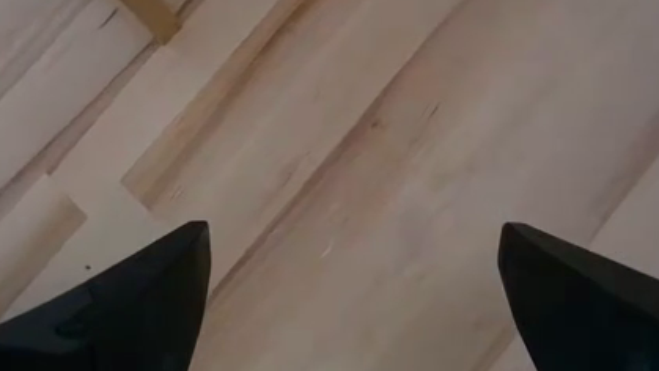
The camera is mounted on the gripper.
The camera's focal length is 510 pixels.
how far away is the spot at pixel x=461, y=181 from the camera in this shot 28.2 cm.
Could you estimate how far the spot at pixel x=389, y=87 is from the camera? 29.8 cm or so.
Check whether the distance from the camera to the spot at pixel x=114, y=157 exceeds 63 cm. nope
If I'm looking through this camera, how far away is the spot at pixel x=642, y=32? 28.5 cm.
